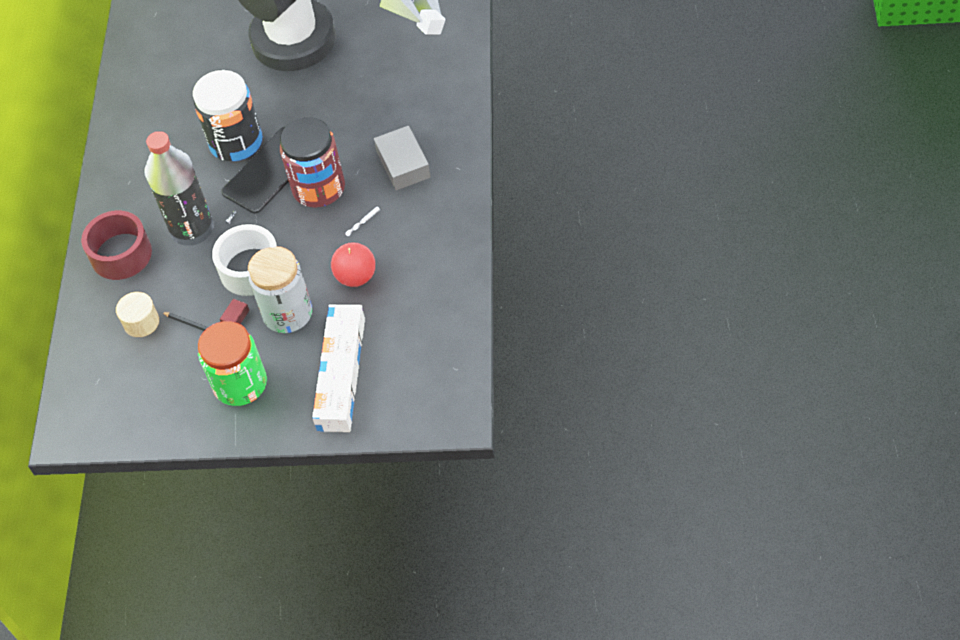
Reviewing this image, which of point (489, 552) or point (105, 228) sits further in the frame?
point (489, 552)

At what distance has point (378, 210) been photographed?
2326 mm

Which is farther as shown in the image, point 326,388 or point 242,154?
point 242,154

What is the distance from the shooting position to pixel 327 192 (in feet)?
7.592

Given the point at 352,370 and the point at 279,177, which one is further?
the point at 279,177

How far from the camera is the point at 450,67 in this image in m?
2.475

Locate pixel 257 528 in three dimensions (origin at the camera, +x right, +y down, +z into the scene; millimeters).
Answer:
(-408, 382, 2875)

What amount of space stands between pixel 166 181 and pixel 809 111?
1.604 m

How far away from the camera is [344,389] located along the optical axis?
2.122 metres

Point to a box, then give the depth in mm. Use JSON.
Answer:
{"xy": [339, 368], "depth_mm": 2141}

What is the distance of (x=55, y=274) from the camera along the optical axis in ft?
9.342

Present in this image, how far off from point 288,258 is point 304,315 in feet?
0.331

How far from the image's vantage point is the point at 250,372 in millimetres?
2112

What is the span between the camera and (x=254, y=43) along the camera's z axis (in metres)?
2.489

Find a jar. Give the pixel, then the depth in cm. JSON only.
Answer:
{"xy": [231, 363], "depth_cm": 207.5}

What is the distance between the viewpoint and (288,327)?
220.6cm

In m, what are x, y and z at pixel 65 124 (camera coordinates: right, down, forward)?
(-0.776, -0.366, 2.938)

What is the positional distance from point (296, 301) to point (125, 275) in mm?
294

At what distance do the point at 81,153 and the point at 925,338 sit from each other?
5.429ft
